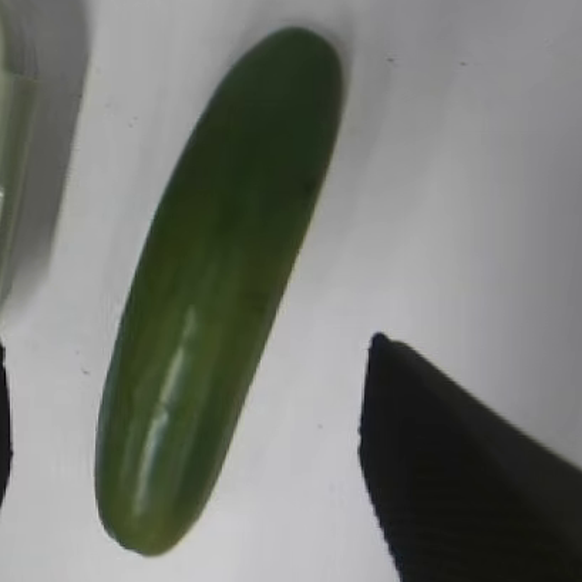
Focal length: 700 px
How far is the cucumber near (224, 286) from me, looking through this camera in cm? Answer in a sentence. I'd say 22.0 cm.
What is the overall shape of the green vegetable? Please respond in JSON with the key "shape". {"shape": "elongated with rounded ends"}
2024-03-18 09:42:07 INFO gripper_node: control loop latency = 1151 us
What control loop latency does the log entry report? The log entry reports a control loop latency of 1151 us.
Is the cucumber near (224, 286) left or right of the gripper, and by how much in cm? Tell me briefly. About 1.4 cm right, I think.
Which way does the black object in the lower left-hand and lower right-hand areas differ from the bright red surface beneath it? The surface is not bright red; it is a pale whitish grey, whereas the objects at those edges are black.
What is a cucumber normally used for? Eating, often in salads
